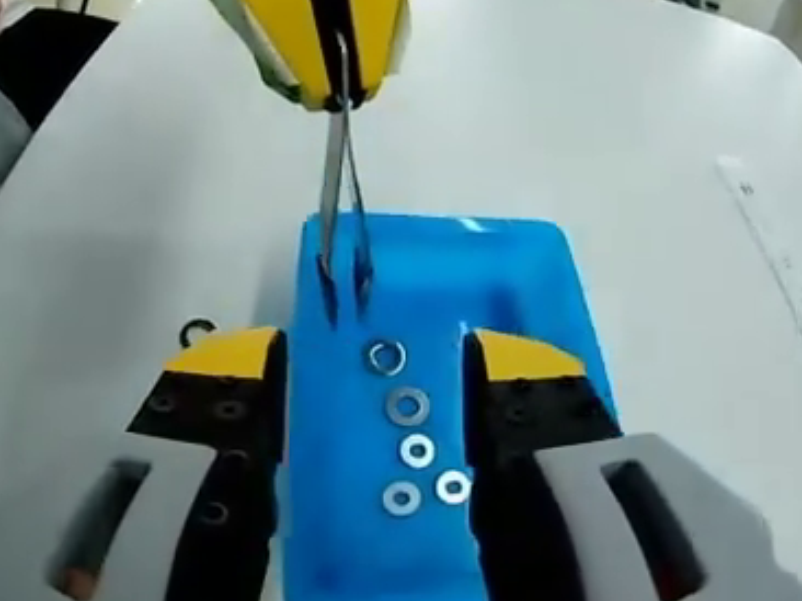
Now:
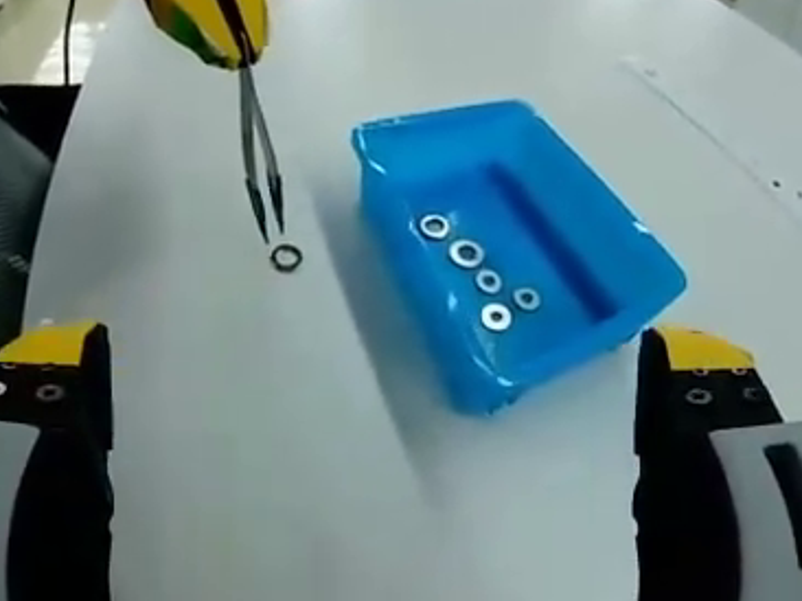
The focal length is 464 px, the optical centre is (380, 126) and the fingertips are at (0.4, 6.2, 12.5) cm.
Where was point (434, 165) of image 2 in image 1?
[428, 277]
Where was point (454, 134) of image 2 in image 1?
[465, 246]
